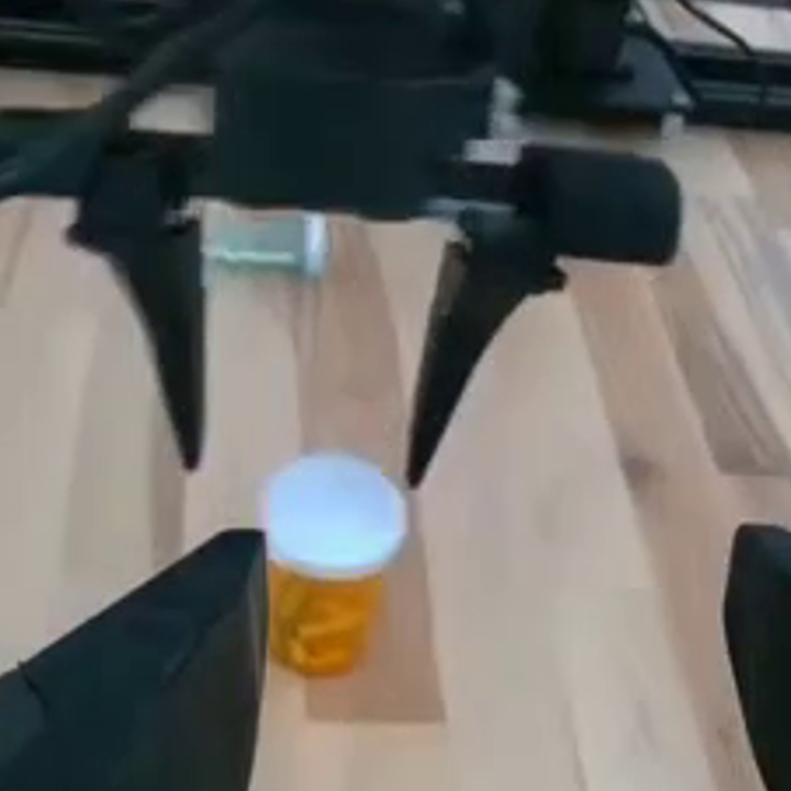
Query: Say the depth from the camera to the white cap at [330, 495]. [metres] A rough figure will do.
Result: roughly 0.35 metres
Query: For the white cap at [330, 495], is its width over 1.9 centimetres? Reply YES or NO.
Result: YES
